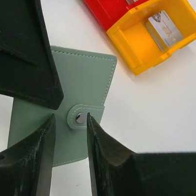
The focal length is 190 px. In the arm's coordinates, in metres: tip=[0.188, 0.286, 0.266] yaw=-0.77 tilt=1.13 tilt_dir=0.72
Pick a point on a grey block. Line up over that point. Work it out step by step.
Grey block: pixel (163, 29)
Where the gripper would land: (69, 121)
Error right in the image: about 0.251 m
Error up in the image: about 0.246 m
Image right, in the arm's axes = (cos(yaw), sin(yaw)) = (cos(-0.77), sin(-0.77)) = (0.718, -0.696)
Image up, in the arm's axes = (-sin(yaw), cos(yaw)) = (0.696, 0.718)
Move = error right * image right + error up * image up = 0.251 * (0.718, -0.696) + 0.246 * (0.696, 0.718) = (0.351, 0.002) m
Goal = tip + move = (0.188, 0.286) + (0.351, 0.002) = (0.539, 0.288) m
Length of the move = sqrt(0.351^2 + 0.002^2) = 0.351 m
Lined up before moving (within 0.02 m)? 0.351 >= 0.02, so no
